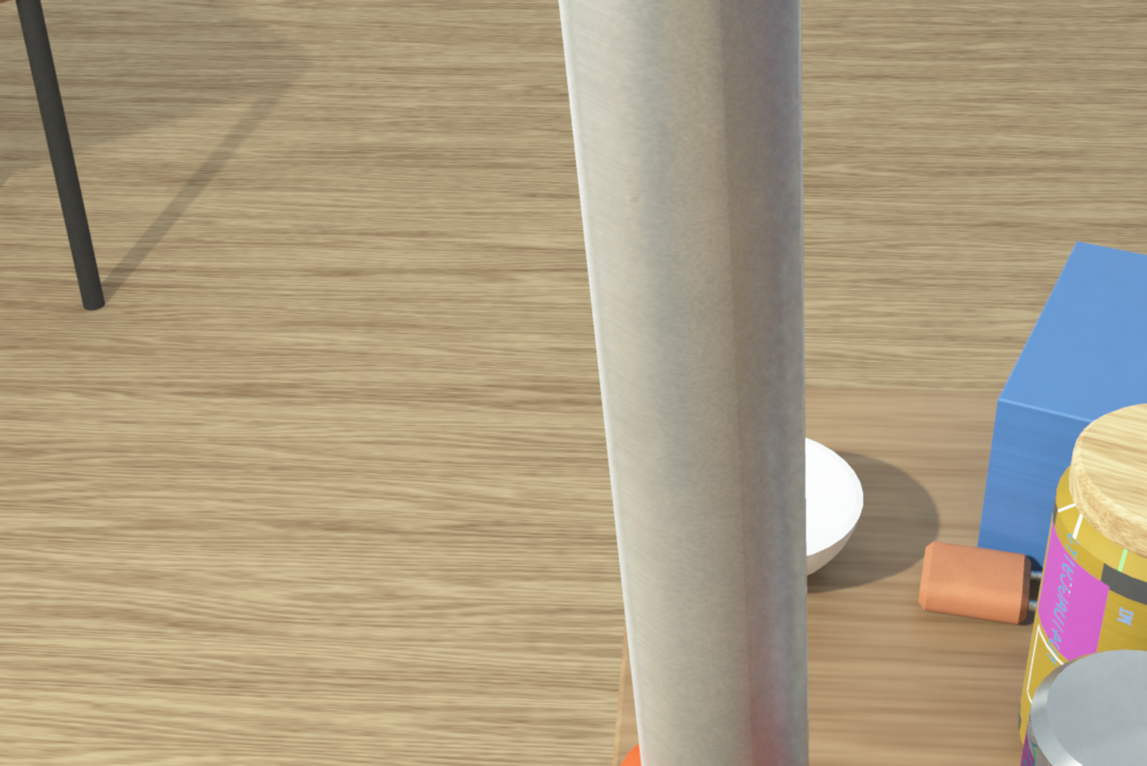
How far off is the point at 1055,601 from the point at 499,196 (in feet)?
6.281

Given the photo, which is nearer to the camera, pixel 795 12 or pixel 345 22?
pixel 795 12

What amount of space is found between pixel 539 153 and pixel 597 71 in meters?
2.270

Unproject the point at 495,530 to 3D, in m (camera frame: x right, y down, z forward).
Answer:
(-0.083, 0.158, 1.835)

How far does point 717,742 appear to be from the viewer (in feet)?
1.381

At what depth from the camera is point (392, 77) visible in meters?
2.802

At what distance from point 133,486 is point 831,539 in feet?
4.457

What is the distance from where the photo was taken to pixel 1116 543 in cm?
55.5

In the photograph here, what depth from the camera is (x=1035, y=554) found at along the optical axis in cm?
71.5

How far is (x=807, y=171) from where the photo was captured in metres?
2.493

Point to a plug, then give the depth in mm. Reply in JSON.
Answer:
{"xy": [977, 582], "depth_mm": 698}

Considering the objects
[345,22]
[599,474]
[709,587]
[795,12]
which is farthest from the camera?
[345,22]

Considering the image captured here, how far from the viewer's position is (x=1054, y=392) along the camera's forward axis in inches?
26.98

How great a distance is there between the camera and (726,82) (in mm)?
306

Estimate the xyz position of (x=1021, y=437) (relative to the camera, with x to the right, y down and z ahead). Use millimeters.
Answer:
(180, 22, 687)

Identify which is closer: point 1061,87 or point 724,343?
point 724,343

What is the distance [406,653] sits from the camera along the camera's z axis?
1.682m

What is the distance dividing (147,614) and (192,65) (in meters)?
1.379
